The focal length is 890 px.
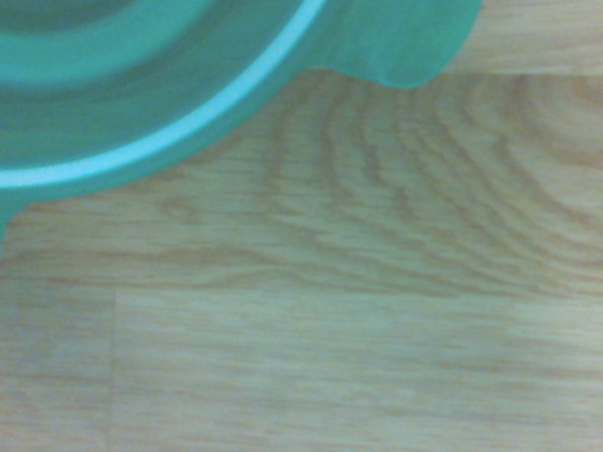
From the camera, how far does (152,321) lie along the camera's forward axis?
0.206 meters

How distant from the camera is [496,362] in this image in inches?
7.85

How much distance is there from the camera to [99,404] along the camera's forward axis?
206 millimetres

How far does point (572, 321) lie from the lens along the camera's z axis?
198 mm

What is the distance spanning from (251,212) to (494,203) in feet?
0.182

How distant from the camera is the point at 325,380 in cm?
20.2

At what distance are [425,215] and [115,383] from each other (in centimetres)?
8.0

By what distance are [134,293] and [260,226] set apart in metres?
0.032

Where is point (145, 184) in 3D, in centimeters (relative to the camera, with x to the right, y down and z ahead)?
(-3.6, -0.9, 20.8)

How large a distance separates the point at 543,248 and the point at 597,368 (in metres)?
0.030

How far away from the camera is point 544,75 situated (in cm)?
20.2

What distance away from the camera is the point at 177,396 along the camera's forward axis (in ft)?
0.671

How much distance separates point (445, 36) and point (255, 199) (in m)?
0.057

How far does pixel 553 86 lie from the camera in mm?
201

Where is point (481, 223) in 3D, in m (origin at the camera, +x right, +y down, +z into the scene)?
(0.041, -0.001, 0.200)

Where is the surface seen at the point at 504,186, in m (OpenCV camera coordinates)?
(0.046, -0.009, 0.200)

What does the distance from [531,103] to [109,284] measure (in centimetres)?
10.4

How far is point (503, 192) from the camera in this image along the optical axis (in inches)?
7.87
